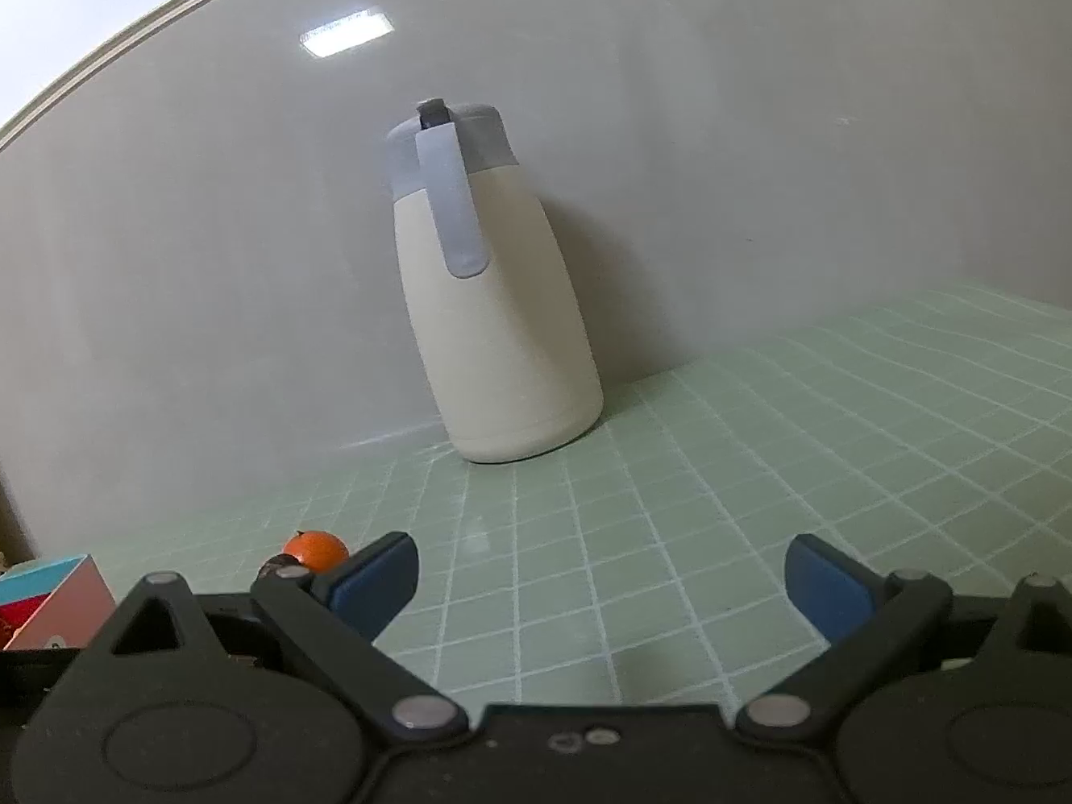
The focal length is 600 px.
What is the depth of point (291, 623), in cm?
7.1
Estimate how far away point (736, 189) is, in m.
0.522
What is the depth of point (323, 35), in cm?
44.5
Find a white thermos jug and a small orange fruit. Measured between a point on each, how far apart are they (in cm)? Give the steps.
White thermos jug: pixel (499, 333), depth: about 40.0 cm
Small orange fruit: pixel (320, 550), depth: about 29.4 cm
Difference across the image: about 15.3 cm
Depth difference = 40.0 - 29.4 = 10.6 cm
Straight-line distance = sqrt(difference across the image^2 + depth difference^2) = sqrt(15.3^2 + 10.6^2) = 18.6 cm
